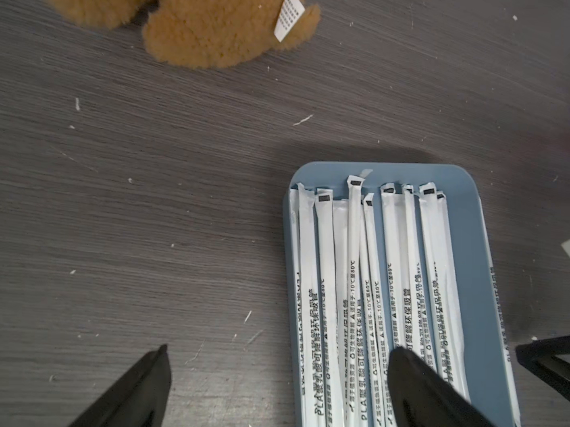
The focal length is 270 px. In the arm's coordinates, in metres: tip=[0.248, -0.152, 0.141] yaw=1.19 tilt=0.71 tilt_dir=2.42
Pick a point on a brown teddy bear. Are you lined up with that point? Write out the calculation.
Brown teddy bear: at (211, 25)
Where the gripper would land if lowered vertically: (226, 314)
Gap right in the image ≈ -0.023 m
Gap up in the image ≈ 0.193 m
Image right, in the arm's axes = (cos(yaw), sin(yaw)) = (cos(1.19), sin(1.19)) = (0.372, 0.928)
Image up, in the arm's axes = (-sin(yaw), cos(yaw)) = (-0.928, 0.372)
Move = gap right · image right + gap up · image up = -0.023 · (0.372, 0.928) + 0.193 · (-0.928, 0.372) = (-0.188, 0.050) m
Target = tip + move = (0.248, -0.152) + (-0.188, 0.050) = (0.060, -0.102) m
Distance to move = √((-0.188)² + 0.050²) = 0.195 m
Lined up (within 0.02 m)? 0.195 ≥ 0.02, so no
